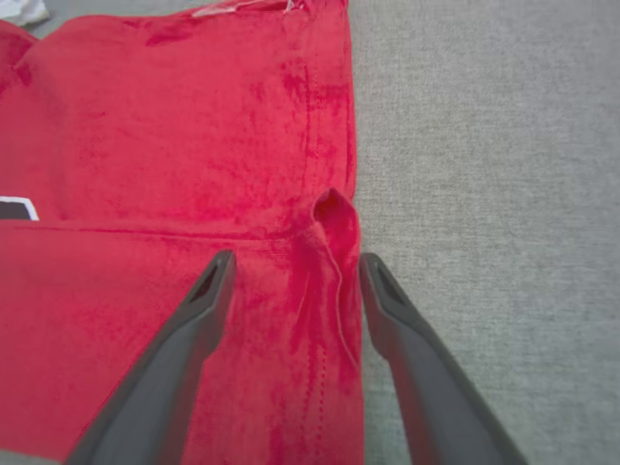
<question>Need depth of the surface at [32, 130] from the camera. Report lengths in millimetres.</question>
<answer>From the lens, the surface at [32, 130] is about 162 mm away.</answer>
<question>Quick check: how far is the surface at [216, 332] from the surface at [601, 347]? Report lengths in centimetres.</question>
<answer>The direct distance between the surface at [216, 332] and the surface at [601, 347] works out to 11.9 cm.</answer>
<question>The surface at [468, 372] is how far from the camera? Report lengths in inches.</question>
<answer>The camera sees the surface at [468, 372] at a depth of 4.1 in.</answer>
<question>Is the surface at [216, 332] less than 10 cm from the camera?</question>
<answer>Yes.</answer>
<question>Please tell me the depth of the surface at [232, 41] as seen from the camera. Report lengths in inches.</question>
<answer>The depth of the surface at [232, 41] is 6.8 in.</answer>
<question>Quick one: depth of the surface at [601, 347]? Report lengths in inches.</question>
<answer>The surface at [601, 347] lies at roughly 4.1 in from the camera.</answer>
